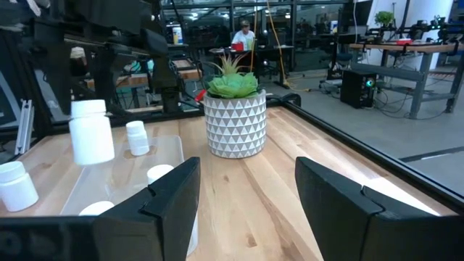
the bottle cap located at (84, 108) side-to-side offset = 16.7 centimeters to the left
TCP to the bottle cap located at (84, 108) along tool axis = 14.6 centimeters
